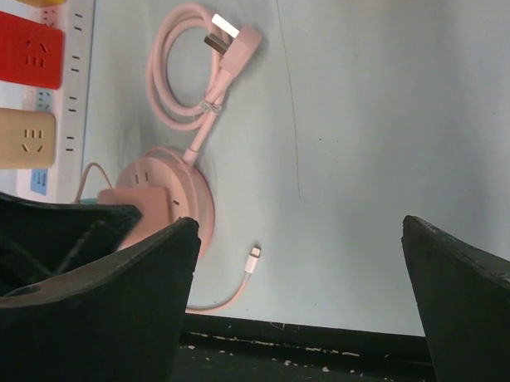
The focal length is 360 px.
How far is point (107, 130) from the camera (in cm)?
37.2
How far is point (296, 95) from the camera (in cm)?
26.3
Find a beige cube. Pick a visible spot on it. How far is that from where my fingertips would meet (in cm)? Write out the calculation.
Where the fingertips would meet: pixel (299, 225), depth ≈ 14.9 cm
Beige cube: pixel (6, 136), depth ≈ 32.6 cm
Forward = object depth - fingertip depth = 32.6 - 14.9 = 17.7 cm
Right of the fingertips ≈ -27.2 cm
Down from the fingertips ≈ -6.1 cm
Straight-line distance = sqrt(forward^2 + right^2 + down^2) = sqrt(17.7^2 + (-27.2)^2 + (-6.1)^2) = 33.0 cm
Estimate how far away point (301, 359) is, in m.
0.271
